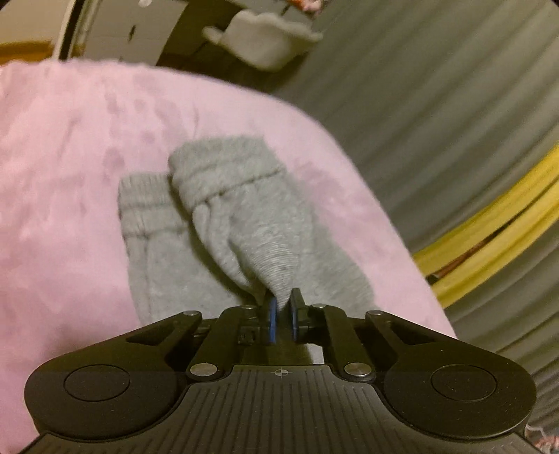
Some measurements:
(1) Depth reading at the spot at 221,67?
Solution: 151.0 cm
(2) closer one? the pink blanket @ 70,157 / the spot at 292,84
Solution: the pink blanket @ 70,157
(3) So how far away from us is the spot at 262,82 in this picture?
Solution: 153.2 cm
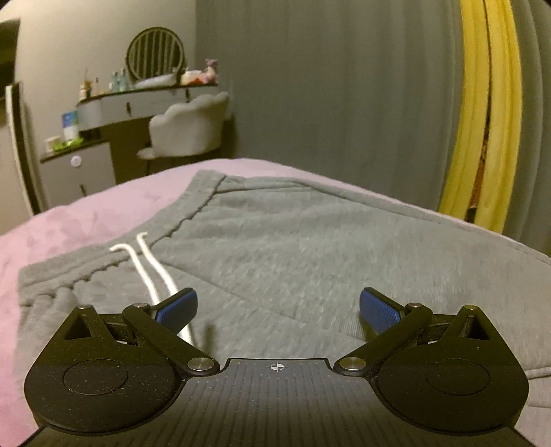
(4) Depth reading at the vanity desk @ 138,103?
Solution: 122.5 cm
(5) closer one? the spot at 258,344 / the spot at 249,42
Solution: the spot at 258,344
(6) So how far away from us is the spot at 478,204 in this picture?
Solution: 75.7 cm
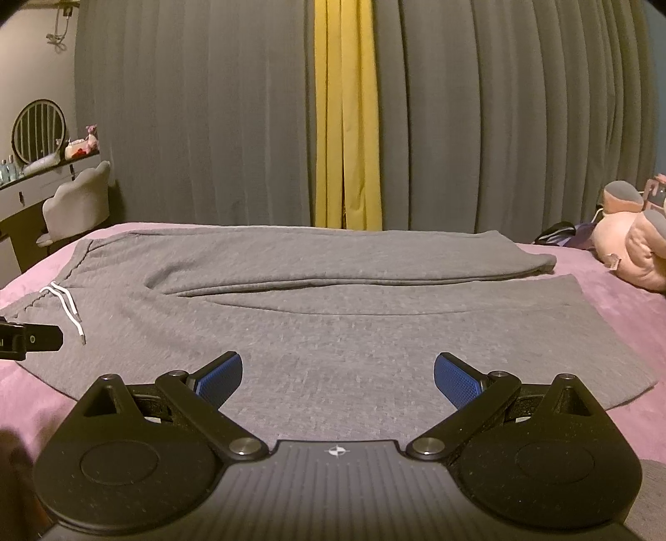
(7) Depth reading at the spot at 356,290?
Solution: 37.9 cm
(8) closer one? the spot at 390,122 / the spot at 335,202
Solution: the spot at 390,122
(9) So how far away from us is the spot at 255,94 in this picture?
Solution: 102.2 cm
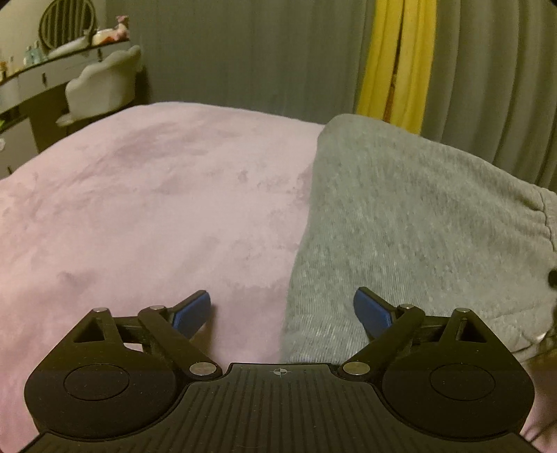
(10) Depth reading at the grey sweatpants @ 410,223?
Solution: 17.3 cm
(11) closer one? the spot at 413,148 / the spot at 420,109
Solution: the spot at 413,148
(12) So how far away from us is the pink bedspread @ 146,208 in this picture?
Solution: 23.9 cm
